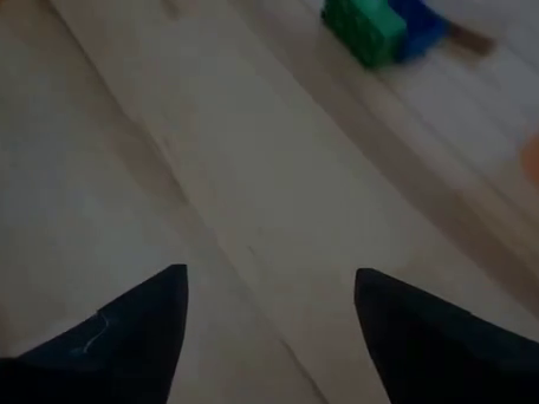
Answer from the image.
Q: Gripper needs to face the small blue square plastic brick seen at (427, 24). What's the shift across and up/down, in cm? Return JSON. Count right and up as positive.
A: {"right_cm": 11.5, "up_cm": 8.6}
